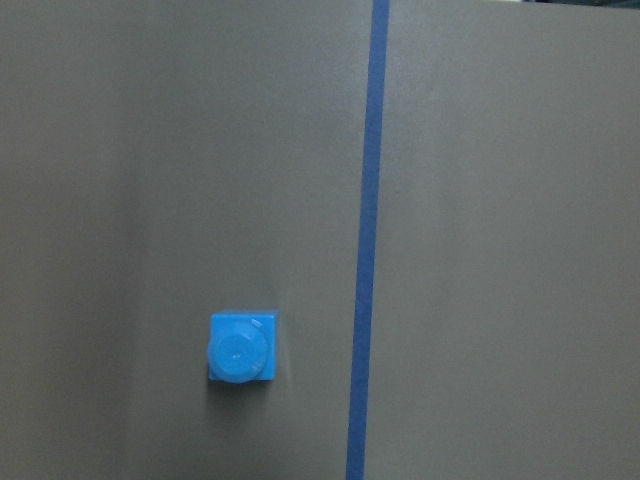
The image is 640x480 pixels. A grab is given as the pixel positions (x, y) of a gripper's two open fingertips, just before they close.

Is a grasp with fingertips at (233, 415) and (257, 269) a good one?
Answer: Yes

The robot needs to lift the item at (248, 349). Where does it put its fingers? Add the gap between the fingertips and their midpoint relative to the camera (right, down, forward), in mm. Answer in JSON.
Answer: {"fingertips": [[193, 342], [297, 343]], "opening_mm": 53, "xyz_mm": [-38, 53, 235]}

